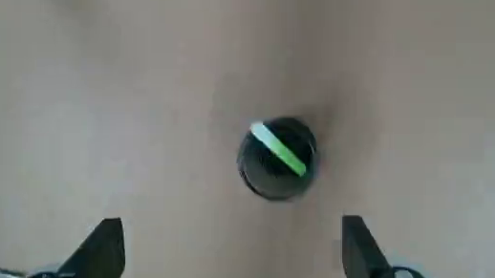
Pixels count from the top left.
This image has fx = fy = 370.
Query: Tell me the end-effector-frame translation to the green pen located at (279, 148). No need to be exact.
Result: Right: 3 cm, then down: 5 cm, then forward: 27 cm.
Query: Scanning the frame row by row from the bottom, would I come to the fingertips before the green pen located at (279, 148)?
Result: Yes.
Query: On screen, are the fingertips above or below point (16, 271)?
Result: Above.
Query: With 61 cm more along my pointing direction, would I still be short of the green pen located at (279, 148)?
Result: No.
